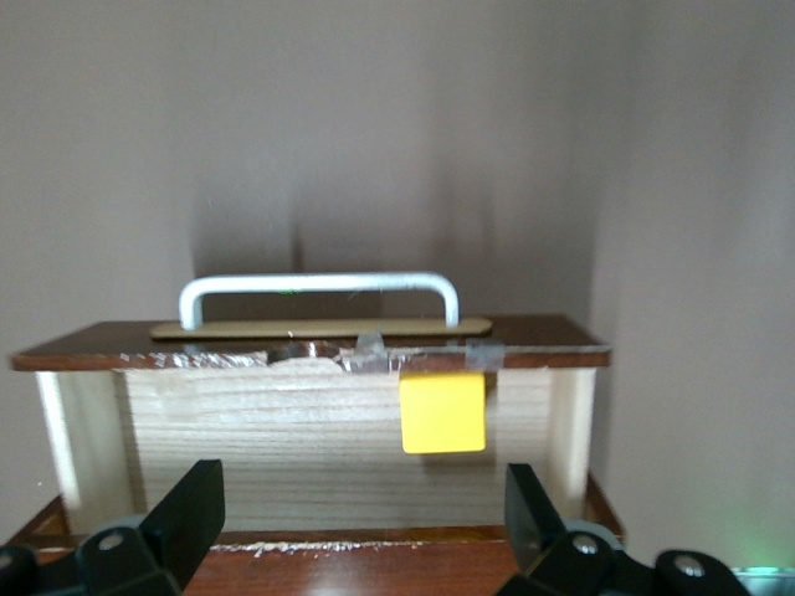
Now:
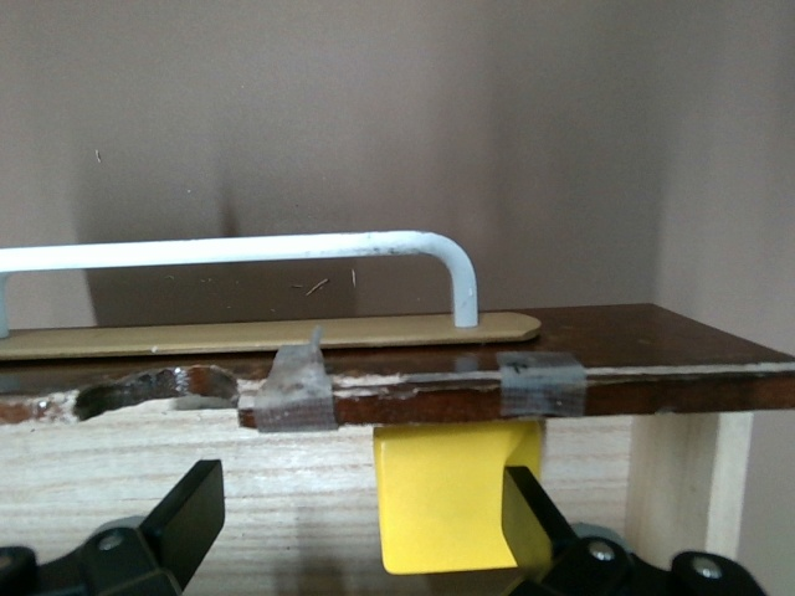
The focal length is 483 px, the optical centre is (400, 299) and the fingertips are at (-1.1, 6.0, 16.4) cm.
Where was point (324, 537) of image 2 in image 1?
[366, 448]
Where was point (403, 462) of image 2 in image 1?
[415, 392]
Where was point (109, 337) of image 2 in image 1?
[259, 326]
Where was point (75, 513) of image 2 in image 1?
[218, 430]
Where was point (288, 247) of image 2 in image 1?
[359, 281]
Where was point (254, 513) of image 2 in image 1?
[324, 433]
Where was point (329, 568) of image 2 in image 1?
[368, 468]
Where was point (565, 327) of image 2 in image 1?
[506, 326]
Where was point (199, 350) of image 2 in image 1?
[314, 335]
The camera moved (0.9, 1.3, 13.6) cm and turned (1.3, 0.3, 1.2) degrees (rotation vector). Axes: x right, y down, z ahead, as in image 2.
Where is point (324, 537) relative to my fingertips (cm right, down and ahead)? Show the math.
In image 1: (366, 448)
Lens distortion: small
Without the rotation = (366, 448) rotated by (-1.3, -0.3, -1.2) degrees = (366, 461)
Shift in y = 461 − 537 = -76 px
Pixels from centre = 461 − 299 = 162 px
Depth = (focal length × move down − pixels from centre × move ahead) ÷ shift = (483 × 1.3 − 162 × 13.6) ÷ (-76) = (627.9 − 2203.2) ÷ (-76) = -1575.3 ÷ (-76) = 20.7 cm
Right of the camera = (x − centre x) × depth ÷ focal length = (324 − 400) × 20.7 ÷ 483 = -3.3 cm
Down from the camera = (y − centre y) × depth ÷ focal length = (537 − 299) × 20.7 ÷ 483 = 10.2 cm
From the fingertips = (right, down, depth) − fingertips = (-3.3, 10.2, 20.7) − (-1.1, 6.0, 16.4) = (-2.2, 4.2, 4.3) cm
Would closing now pinch that exact spot? no
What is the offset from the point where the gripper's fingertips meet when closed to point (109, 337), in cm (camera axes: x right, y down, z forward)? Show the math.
In image 1: (259, 326)
Lens distortion: small
Without the rotation = (259, 326) rotated by (-1.3, -0.3, -1.2) degrees = (257, 340)
Shift in x = 257 − 109 = 148 px
Pixels from centre = 257 − 400 = -143 px
Depth = (focal length × move right − pixels from centre × move ahead) ÷ shift = (483 × 0.9 − (-143) × 13.6) ÷ 148 = (434.7 − (-1944.8)) ÷ 148 = 2379.5 ÷ 148 = 16.1 cm
Right of the camera = (x − centre x) × depth ÷ focal length = (109 − 400) × 16.1 ÷ 483 = -9.7 cm
Down from the camera = (y − centre y) × depth ÷ focal length = (337 − 299) × 16.1 ÷ 483 = 1.3 cm
From the fingertips = (right, down, depth) − fingertips = (-9.7, 1.3, 16.1) − (-1.1, 6.0, 16.4) = (-8.6, -4.7, -0.3) cm
Would closing now pinch that exact spot? no
